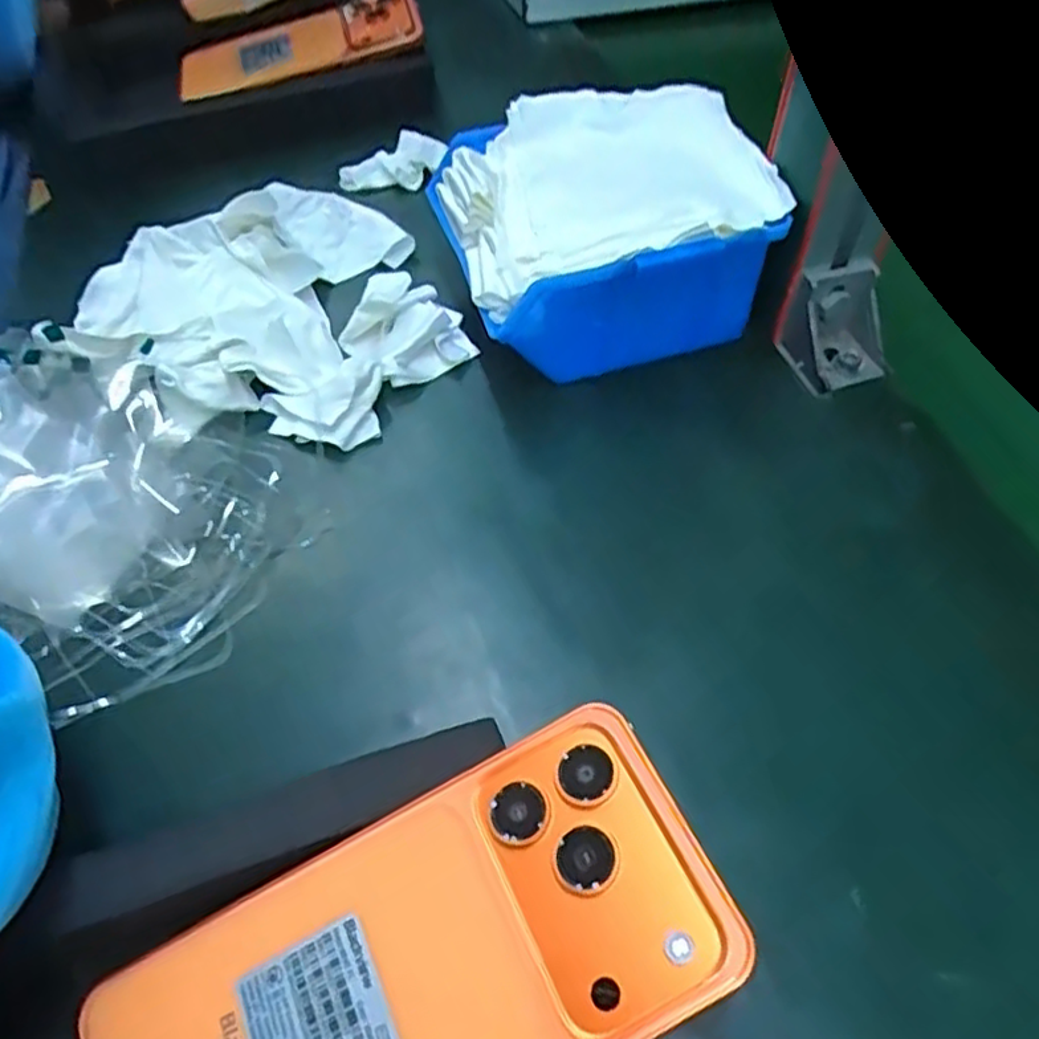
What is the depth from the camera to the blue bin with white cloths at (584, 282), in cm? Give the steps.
Edges: (427, 202), (795, 202)
True span across the view ≈ 17.1 cm
Apparent span = 795 − 427 = 368 px
Focal length ≈ 790 px
Depth = focal length × true span ÷ apparent span = 790 × 17.1 ÷ 368 = 36.7 cm
